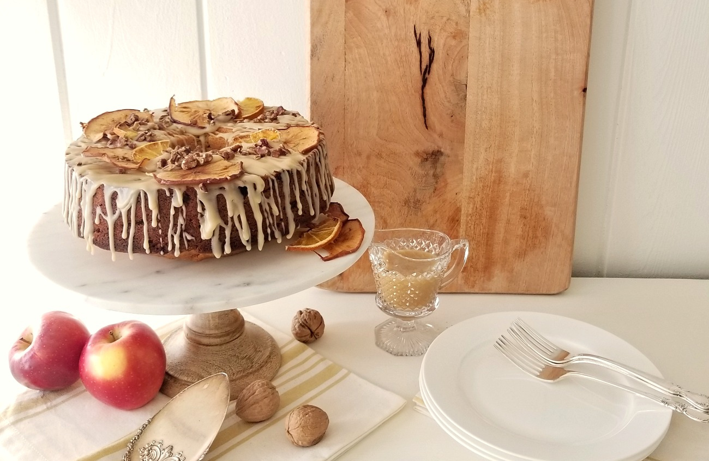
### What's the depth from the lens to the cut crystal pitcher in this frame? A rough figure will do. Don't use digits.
eighty-six centimetres

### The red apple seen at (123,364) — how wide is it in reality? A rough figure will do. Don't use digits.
seven centimetres

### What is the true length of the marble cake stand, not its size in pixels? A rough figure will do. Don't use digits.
twenty-six centimetres

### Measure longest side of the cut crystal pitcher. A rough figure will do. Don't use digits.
twelve centimetres

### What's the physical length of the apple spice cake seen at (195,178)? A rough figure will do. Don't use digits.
twenty-two centimetres

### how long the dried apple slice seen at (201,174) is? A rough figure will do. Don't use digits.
seven centimetres

